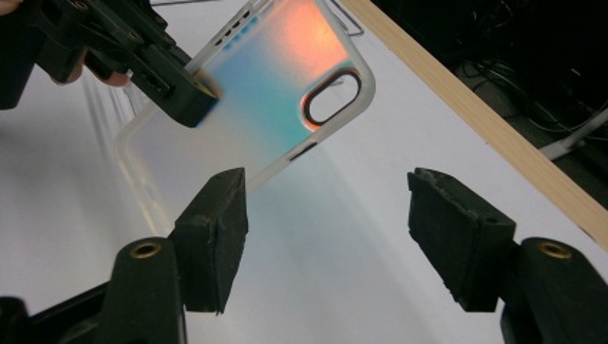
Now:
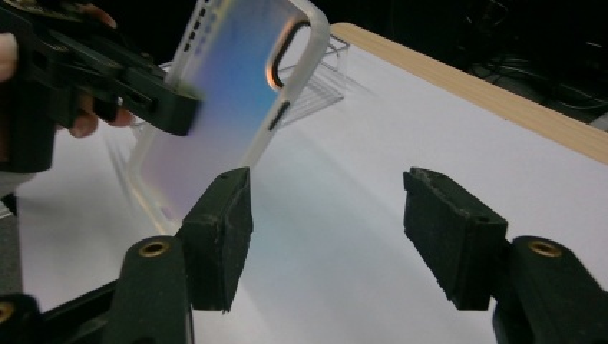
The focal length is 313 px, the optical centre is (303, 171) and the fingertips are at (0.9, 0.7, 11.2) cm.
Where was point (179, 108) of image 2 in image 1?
[196, 101]
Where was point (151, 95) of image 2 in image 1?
[169, 81]
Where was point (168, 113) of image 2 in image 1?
[182, 104]
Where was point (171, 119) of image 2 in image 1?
[184, 110]
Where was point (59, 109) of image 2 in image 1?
[53, 60]
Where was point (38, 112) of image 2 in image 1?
[21, 52]
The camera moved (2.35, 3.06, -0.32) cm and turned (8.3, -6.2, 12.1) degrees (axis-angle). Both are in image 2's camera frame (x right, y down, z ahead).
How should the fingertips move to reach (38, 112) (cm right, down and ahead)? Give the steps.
Same point in image 1: (21, 52)
Lens distortion: small
With the camera's turn undone = (21, 52) rotated by (-8.3, 6.2, -12.1) degrees = (72, 160)
Disparity in y = 160 − 112 = 48 px
Pixels from centre = 160 − 171 = -11 px
Depth = (focal length × move down − pixels from centre × move ahead) / disparity = (313 × 3.06 − (-11) × (-0.32)) / 48 = (957.78 − 3.52) / 48 = 954.26 / 48 = 19.9 cm
Right of the camera ≈ -17.1 cm
Down from the camera ≈ -3.8 cm
From the fingertips = (right, down, depth) − fingertips = (-17.1, -3.8, 19.9) − (0.9, 0.7, 11.2) = (-18.0, -4.5, 8.7) cm
If I closed now, would that point be between the fingertips? no
